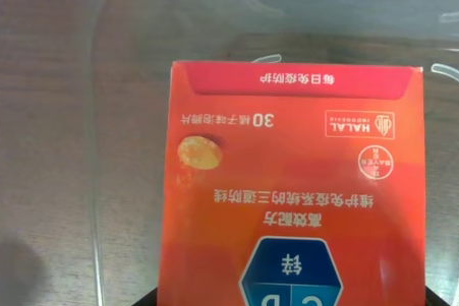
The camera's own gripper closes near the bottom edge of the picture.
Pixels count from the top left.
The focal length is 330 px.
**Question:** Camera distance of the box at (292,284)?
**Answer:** 7.4 centimetres

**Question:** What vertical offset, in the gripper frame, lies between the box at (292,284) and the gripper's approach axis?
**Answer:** 2.0 centimetres up

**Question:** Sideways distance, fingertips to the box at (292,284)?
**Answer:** 0.4 centimetres to the right

